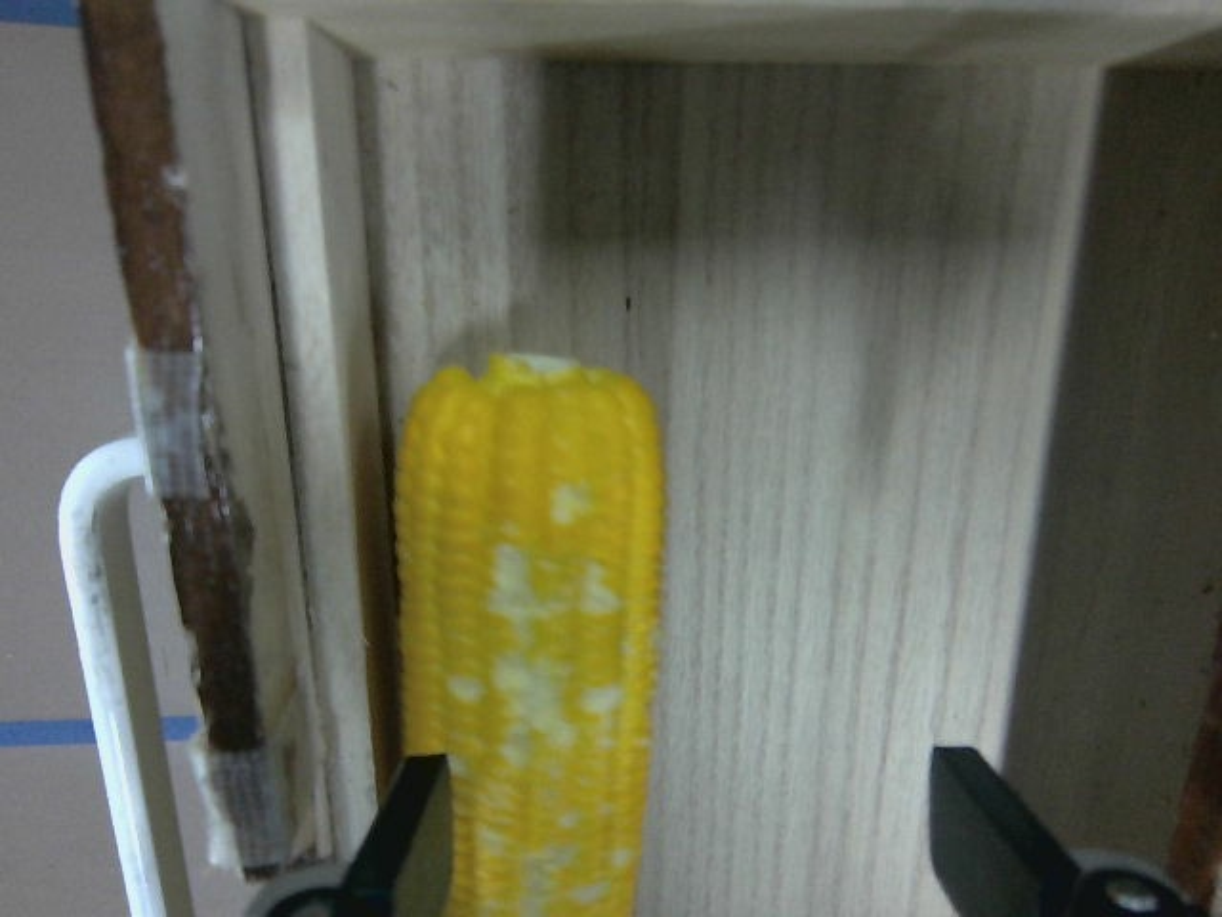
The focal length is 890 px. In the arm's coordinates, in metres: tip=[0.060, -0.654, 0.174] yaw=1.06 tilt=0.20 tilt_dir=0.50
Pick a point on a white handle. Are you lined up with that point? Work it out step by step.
White handle: at (96, 530)
Spot straight below the gripper: (664, 732)
Offset right in the picture ≈ -0.102 m
Offset up in the picture ≈ 0.046 m
Picture right, in the arm's axes = (cos(yaw), sin(yaw)) = (cos(1.06), sin(1.06)) = (0.489, 0.872)
Picture up, in the arm's axes = (-sin(yaw), cos(yaw)) = (-0.872, 0.489)
Move = offset right · picture right + offset up · picture up = -0.102 · (0.489, 0.872) + 0.046 · (-0.872, 0.489) = (-0.090, -0.066) m
New position = tip + move = (0.060, -0.654) + (-0.090, -0.066) = (-0.030, -0.720) m
Length of the move = √((-0.090)² + (-0.066)²) = 0.112 m
Lined up (within 0.02 m)? 0.112 ≥ 0.02, so no
